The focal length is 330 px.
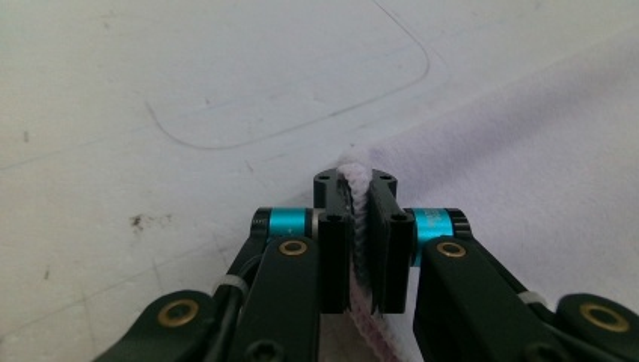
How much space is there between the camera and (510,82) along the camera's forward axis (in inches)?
6.96

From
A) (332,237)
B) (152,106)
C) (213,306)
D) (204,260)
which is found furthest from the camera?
(152,106)

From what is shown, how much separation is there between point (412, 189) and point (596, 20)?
0.235 metres

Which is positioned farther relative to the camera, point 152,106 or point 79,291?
point 152,106

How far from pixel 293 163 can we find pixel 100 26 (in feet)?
0.400

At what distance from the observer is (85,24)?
0.514 ft

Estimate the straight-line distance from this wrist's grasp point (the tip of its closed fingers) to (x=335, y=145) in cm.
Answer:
3.1

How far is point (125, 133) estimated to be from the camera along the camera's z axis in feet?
0.411

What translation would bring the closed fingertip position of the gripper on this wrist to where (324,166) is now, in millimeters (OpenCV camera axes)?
(-8, -12, 17)

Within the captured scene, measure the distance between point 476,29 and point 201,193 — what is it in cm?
19.3

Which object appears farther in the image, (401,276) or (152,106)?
(152,106)

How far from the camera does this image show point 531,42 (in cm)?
20.2

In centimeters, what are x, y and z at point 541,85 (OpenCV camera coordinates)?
(12.4, -5.2, 17.9)

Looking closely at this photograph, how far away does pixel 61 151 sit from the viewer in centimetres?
11.7

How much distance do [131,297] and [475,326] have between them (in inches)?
3.57

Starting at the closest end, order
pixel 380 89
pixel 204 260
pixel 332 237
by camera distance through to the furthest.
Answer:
pixel 332 237
pixel 204 260
pixel 380 89

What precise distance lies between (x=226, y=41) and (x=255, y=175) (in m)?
0.082

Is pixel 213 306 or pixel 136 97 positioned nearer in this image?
pixel 213 306

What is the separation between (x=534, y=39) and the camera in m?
0.205

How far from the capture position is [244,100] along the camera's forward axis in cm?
14.3

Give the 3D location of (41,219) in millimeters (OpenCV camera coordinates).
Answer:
(-88, 13, 103)

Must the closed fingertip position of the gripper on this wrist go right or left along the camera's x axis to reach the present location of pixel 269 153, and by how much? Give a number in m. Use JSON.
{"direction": "left", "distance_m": 0.030}

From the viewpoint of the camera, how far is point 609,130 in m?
0.165

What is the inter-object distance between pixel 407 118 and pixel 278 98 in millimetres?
60

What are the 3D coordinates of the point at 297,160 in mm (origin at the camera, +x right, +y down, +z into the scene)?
(-8, -7, 129)

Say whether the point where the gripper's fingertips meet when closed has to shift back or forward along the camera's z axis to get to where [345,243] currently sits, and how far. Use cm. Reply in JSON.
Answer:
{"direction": "back", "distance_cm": 3.5}

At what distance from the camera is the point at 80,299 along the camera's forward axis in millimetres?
92
